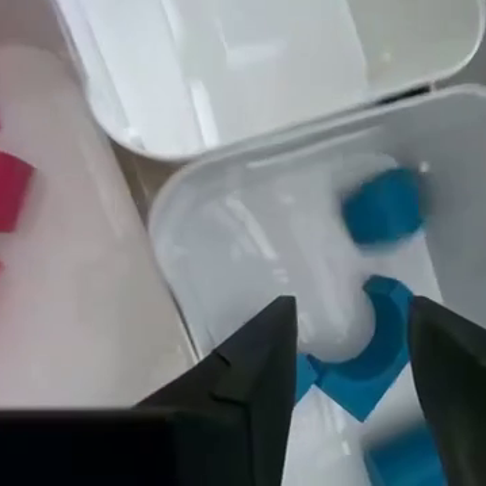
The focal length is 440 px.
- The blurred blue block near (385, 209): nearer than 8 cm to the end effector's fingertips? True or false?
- False
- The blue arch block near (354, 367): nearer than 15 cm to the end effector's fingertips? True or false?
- True
